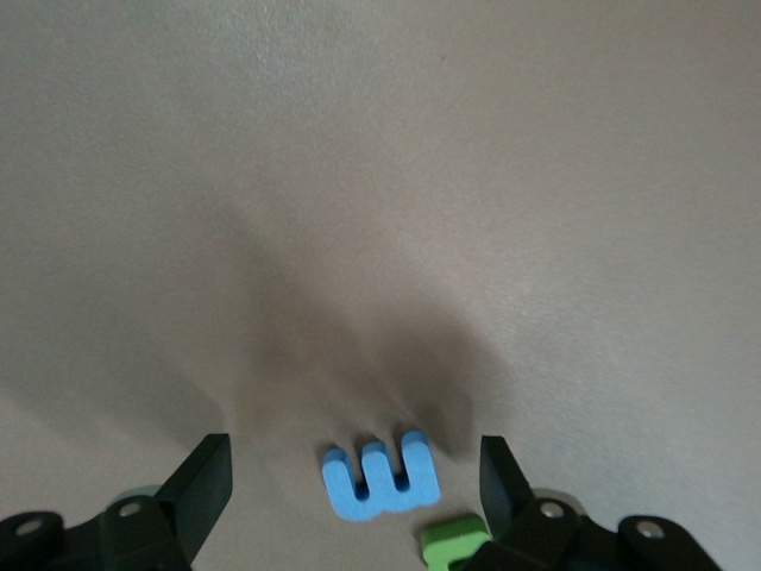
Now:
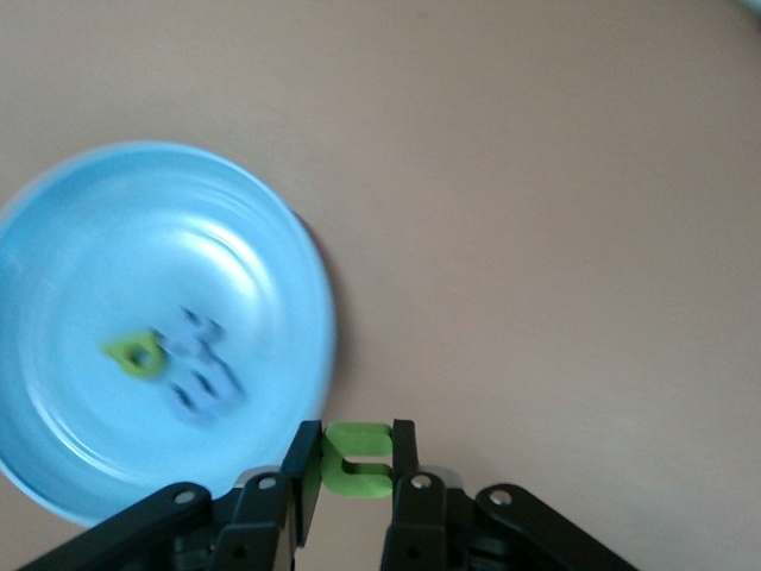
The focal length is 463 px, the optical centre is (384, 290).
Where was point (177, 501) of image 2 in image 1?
on the gripper
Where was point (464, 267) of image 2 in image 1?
out of view
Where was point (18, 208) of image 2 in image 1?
out of view
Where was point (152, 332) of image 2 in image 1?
out of view
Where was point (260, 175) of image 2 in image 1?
out of view
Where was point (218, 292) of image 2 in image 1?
out of view
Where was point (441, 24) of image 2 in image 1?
out of view
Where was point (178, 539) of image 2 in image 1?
on the gripper
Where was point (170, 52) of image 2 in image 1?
out of view
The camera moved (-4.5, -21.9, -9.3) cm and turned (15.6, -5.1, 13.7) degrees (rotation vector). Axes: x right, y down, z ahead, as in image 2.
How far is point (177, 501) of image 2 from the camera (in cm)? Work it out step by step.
Match in image 1: it moves with the camera, so can't triangulate
Estimated depth ≈ 10.7 cm
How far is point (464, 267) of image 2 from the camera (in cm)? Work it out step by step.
Match in image 1: out of view, so can't triangulate
Estimated depth ≈ 25.5 cm
